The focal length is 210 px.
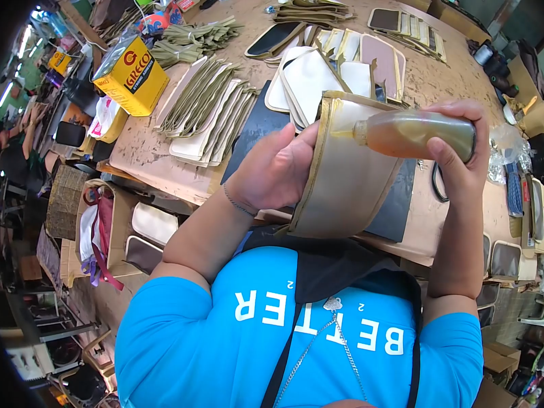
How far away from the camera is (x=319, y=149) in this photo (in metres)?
0.22

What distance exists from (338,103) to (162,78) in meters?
0.61

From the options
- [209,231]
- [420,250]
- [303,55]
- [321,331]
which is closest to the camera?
[321,331]

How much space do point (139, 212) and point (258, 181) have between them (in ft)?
2.19

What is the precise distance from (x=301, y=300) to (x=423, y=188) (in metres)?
0.40

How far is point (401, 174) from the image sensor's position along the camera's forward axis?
391 millimetres

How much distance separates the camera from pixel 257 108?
460 millimetres

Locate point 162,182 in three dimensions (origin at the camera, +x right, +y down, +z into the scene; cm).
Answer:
(-29.8, -5.7, 50.9)

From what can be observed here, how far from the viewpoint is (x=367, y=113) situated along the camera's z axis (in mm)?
200

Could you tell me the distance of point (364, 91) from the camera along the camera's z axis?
39.8cm

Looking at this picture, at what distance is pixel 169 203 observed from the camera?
1297 millimetres

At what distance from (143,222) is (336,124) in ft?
2.41

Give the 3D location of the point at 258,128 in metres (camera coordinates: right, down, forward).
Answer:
(-0.033, -0.170, 0.450)

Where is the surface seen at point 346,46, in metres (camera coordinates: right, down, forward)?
(0.200, -0.447, 0.439)

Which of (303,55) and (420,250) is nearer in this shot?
(420,250)

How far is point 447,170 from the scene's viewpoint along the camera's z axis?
14.1 centimetres

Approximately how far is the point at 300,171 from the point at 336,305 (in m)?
0.17

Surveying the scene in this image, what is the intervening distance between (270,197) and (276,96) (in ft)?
1.03

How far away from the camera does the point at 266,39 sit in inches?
19.50

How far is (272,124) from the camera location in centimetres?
44.7

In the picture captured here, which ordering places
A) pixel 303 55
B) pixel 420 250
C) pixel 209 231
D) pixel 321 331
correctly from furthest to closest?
pixel 303 55
pixel 420 250
pixel 209 231
pixel 321 331

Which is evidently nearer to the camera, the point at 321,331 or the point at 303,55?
the point at 321,331
